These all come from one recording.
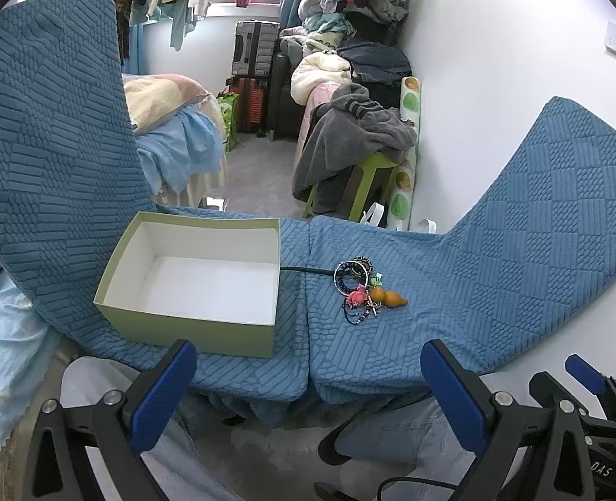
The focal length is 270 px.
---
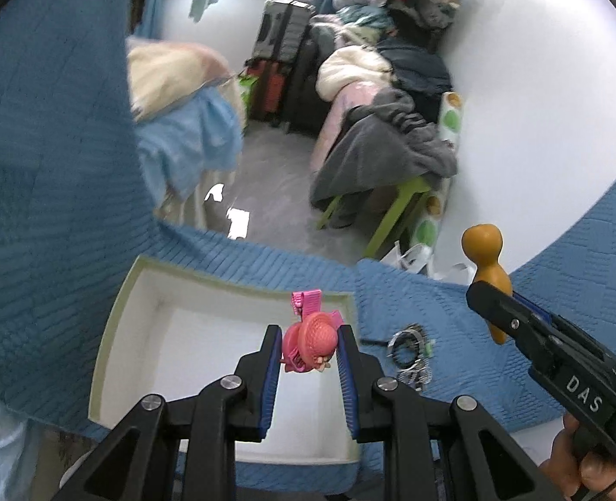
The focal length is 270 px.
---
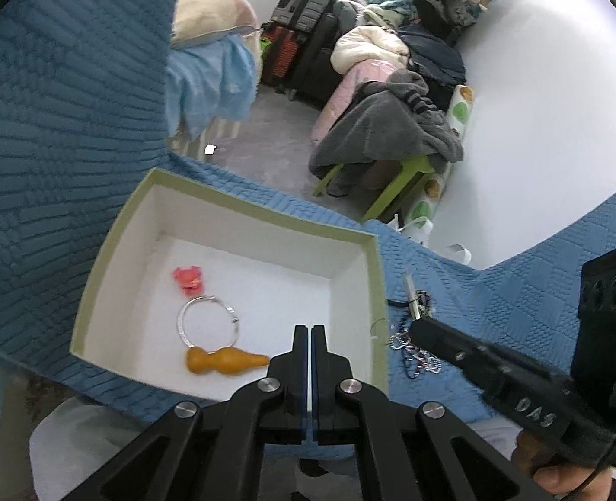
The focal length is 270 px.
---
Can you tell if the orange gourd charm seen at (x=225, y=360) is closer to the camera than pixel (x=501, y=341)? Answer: Yep.
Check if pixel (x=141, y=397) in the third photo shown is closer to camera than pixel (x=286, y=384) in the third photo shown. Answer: Nope.
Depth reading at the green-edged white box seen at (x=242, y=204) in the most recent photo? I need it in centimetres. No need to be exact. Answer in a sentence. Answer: It's about 24 centimeters away.
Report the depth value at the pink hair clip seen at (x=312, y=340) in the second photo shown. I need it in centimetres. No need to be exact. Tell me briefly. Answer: Around 11 centimeters.
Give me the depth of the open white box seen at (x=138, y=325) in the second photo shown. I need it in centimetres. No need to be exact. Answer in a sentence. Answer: It's 26 centimeters away.
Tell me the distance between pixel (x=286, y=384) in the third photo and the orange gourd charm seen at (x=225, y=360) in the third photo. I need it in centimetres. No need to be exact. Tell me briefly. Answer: Approximately 18 centimeters.
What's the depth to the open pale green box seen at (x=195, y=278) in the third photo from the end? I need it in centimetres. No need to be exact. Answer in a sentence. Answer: Its depth is about 43 centimeters.
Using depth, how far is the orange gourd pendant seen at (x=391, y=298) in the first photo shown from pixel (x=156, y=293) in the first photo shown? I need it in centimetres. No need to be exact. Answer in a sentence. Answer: That's roughly 41 centimeters.
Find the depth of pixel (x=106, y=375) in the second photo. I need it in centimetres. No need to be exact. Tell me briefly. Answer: About 18 centimeters.
